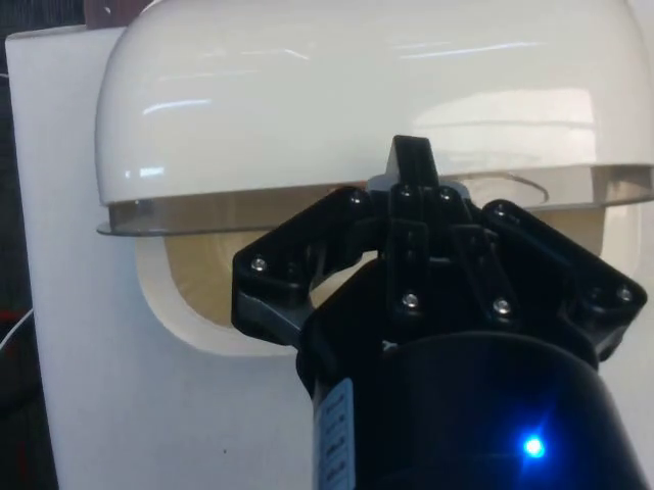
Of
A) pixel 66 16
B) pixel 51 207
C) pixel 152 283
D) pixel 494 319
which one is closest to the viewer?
pixel 494 319

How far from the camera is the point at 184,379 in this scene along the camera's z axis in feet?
2.015

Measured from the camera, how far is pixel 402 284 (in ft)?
0.462

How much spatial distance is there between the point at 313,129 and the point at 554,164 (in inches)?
4.51

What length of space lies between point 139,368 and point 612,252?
44.1 centimetres

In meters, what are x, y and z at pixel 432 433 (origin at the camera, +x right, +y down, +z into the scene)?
(0.018, 0.030, 0.107)

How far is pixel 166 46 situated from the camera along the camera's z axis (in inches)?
12.15

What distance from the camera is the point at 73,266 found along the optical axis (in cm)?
61.1

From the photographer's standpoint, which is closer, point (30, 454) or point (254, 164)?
point (254, 164)

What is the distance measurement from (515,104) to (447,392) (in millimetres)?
210

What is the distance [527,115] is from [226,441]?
1.496 feet

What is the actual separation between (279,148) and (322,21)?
0.205 ft

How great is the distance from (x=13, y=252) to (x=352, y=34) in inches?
57.84

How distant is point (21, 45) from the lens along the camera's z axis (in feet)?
1.903

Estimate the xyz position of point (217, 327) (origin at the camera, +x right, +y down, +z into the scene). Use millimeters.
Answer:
(-81, 52, 453)

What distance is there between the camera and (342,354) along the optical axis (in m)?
0.133

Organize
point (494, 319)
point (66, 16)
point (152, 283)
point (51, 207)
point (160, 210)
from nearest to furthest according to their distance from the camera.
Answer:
point (494, 319) < point (160, 210) < point (152, 283) < point (51, 207) < point (66, 16)

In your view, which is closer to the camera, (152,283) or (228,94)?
(228,94)

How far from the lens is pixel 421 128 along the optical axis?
29.3 cm

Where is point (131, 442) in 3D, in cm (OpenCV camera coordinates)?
(-19.9, 18.8, 63.1)

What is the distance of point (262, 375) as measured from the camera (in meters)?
0.604

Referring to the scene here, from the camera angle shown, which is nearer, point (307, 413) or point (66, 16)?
point (307, 413)

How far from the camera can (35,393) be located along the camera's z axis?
956mm
